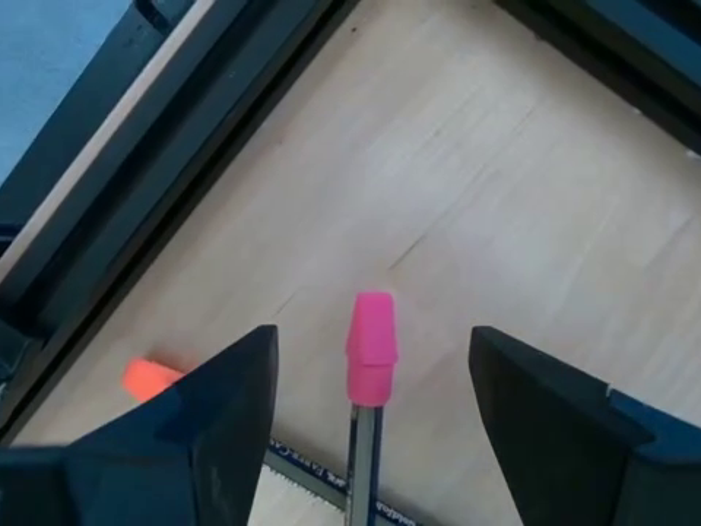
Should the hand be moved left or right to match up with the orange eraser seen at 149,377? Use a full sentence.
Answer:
Measured against the claw, the orange eraser seen at 149,377 lies left.
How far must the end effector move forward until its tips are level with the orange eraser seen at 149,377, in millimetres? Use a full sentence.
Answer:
Projected onto the approach axis, the distance from the fingertips to the orange eraser seen at 149,377 comes to 13 mm.
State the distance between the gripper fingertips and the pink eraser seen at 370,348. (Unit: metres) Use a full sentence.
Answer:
The gap between the jaw tips and the pink eraser seen at 370,348 is about 0.003 m.
